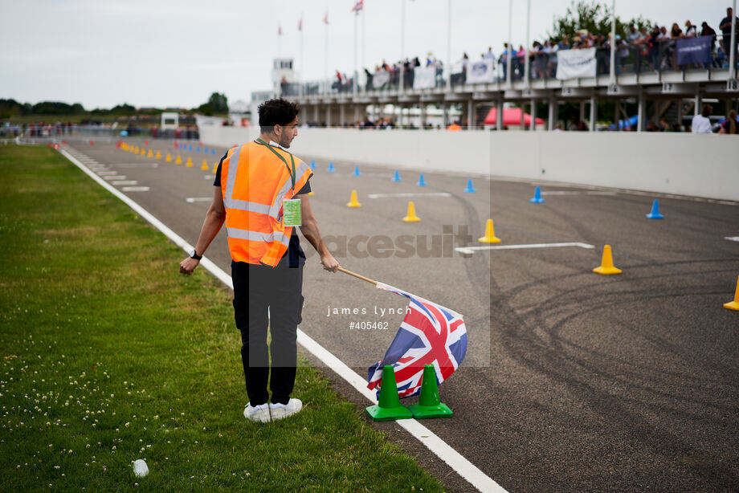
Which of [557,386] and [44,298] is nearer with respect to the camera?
[557,386]

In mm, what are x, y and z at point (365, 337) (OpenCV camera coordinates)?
(-33, 838, 6395)

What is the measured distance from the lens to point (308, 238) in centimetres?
446

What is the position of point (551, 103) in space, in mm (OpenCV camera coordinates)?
(7944, -6225, 30359)

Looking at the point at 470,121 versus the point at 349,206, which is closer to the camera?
the point at 349,206

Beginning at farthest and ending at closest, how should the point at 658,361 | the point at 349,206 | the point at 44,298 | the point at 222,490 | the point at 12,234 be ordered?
the point at 349,206
the point at 12,234
the point at 44,298
the point at 658,361
the point at 222,490

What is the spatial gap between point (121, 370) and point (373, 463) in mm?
2424

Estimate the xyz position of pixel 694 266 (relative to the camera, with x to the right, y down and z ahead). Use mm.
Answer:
(4410, 278, 9438)

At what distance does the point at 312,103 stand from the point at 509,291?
5164 centimetres

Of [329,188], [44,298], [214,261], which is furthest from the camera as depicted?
[329,188]

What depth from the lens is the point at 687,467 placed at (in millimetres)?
3910

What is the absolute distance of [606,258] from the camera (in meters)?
9.05

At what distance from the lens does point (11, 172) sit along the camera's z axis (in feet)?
90.5

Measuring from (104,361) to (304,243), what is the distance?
6.32m

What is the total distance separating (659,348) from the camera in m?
6.02

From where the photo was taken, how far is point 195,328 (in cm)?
642

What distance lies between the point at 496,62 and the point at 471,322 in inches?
1065

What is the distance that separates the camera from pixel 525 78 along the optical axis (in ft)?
97.8

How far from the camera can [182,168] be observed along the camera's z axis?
3041 cm

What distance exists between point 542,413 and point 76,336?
4.08 m

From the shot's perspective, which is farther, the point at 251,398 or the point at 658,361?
the point at 658,361

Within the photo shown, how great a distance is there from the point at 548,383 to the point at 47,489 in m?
3.41

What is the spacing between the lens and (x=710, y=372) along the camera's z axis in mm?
5445
